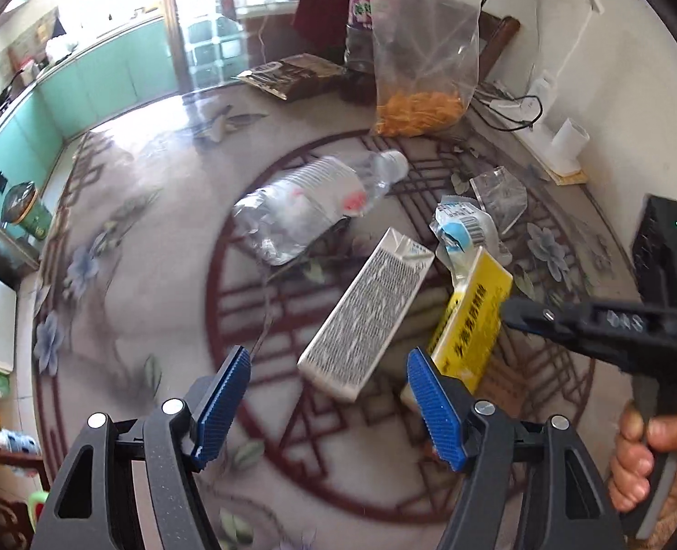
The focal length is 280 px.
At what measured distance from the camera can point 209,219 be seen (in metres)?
0.246

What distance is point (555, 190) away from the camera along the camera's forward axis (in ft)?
1.125

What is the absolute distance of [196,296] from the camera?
0.692 feet

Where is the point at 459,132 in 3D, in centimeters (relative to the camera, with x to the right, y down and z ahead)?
(18.6, -21.7, 36.2)

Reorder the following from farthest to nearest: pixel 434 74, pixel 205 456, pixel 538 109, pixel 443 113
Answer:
pixel 538 109 > pixel 443 113 > pixel 434 74 > pixel 205 456

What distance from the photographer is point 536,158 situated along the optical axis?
14.67 inches

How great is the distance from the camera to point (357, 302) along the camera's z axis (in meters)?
0.166

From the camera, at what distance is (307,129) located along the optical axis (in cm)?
32.0

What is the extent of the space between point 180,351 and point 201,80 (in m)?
0.965

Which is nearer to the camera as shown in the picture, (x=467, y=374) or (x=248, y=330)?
(x=467, y=374)

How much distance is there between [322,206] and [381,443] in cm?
17.9

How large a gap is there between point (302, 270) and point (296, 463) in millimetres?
151

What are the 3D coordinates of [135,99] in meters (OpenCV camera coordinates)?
(-1.649, -1.460, 1.522)

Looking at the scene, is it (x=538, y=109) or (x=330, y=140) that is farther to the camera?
(x=538, y=109)

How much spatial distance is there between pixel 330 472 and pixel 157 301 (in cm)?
19.3

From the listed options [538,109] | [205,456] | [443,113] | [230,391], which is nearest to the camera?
[205,456]

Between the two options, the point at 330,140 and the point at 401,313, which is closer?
the point at 401,313

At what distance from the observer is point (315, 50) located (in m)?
0.703

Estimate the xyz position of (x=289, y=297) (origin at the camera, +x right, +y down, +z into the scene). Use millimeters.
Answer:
(-39, 18, 219)

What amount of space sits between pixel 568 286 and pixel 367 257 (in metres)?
0.259

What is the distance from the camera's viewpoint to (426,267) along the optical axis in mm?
183

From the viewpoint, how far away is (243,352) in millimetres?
109

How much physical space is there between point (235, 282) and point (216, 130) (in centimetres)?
22.9
